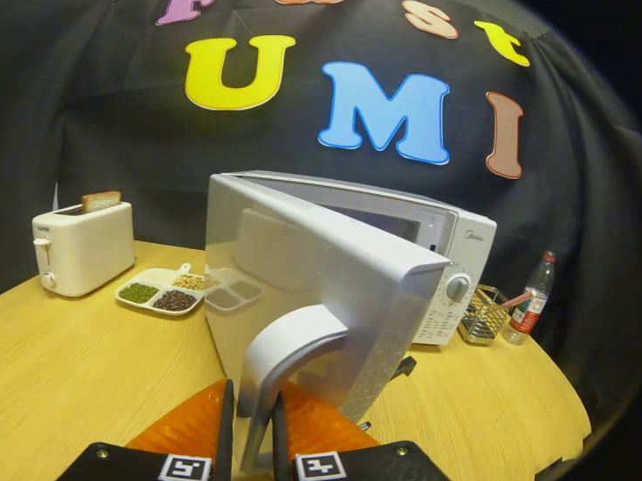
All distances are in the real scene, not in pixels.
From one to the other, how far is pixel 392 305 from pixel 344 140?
0.69m

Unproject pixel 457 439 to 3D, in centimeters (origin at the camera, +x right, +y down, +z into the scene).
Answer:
(19.4, 26.3, 24.0)

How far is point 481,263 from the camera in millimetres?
380

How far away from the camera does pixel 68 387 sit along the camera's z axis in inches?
7.48

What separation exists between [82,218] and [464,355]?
27.68 inches

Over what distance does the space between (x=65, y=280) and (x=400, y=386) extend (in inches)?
22.32

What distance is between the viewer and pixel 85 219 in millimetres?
358

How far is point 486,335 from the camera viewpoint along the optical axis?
46.6cm

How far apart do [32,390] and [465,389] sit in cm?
58.6

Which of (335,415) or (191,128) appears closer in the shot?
(335,415)

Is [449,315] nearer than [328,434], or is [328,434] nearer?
[328,434]

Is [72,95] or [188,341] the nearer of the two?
[188,341]

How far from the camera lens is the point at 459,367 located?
389 millimetres

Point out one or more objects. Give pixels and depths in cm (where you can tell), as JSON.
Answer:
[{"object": "small bottle", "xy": [534, 306]}, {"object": "curved white door handle", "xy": [279, 363], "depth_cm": 10.2}, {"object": "white microwave", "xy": [455, 240], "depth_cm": 37.0}, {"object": "wire basket", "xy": [483, 317]}, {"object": "wooden table", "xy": [51, 380], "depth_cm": 18.5}, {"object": "white toaster", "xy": [83, 246], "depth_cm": 36.0}]

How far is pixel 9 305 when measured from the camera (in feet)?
0.88

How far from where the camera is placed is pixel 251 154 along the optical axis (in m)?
0.71

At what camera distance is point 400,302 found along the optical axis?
3.96 inches

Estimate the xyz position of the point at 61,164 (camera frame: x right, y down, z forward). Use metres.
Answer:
(-0.804, -0.325, 0.619)
